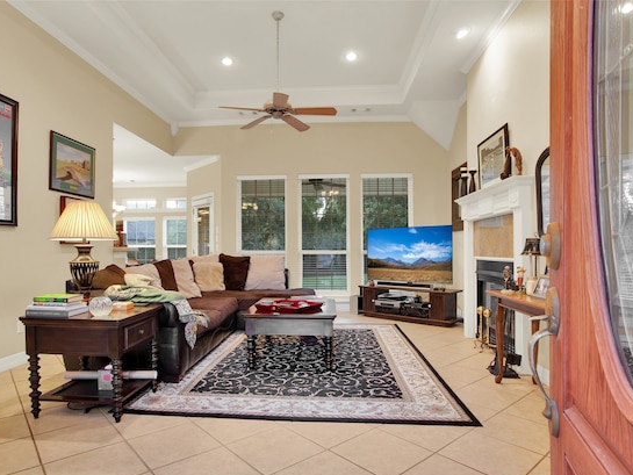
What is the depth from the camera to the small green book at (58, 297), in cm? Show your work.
Opposite edges: (33, 298), (83, 298)
True span across the line of sight ~ 29.9 cm
Apparent span = 83 - 33 = 50 px
Focal length ~ 370 px
Distance from the camera = focal length * true span / apparent span = 370 * 29.9 / 50 = 221.3 cm
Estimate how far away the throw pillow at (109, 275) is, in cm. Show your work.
Opposite edges: (92, 281), (125, 272)
True span across the line of sight ~ 28.7 cm
Apparent span = sqrt((125 - 92)**2 + (281 - 272)**2) = 34 px
Distance from the camera = focal length * true span / apparent span = 370 * 28.7 / 34 = 312.3 cm
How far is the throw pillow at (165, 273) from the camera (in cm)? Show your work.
Opposite edges: (161, 260), (170, 290)
True span across the line of sight ~ 35.6 cm
Apparent span = sqrt((170 - 161)**2 + (290 - 260)**2) = 31 px
Distance from the camera = focal length * true span / apparent span = 370 * 35.6 / 31 = 424.9 cm
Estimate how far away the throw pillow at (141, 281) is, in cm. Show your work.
Opposite edges: (124, 280), (155, 280)
True span across the line of sight ~ 24.7 cm
Apparent span = 155 - 124 = 31 px
Distance from the camera = focal length * true span / apparent span = 370 * 24.7 / 31 = 294.8 cm
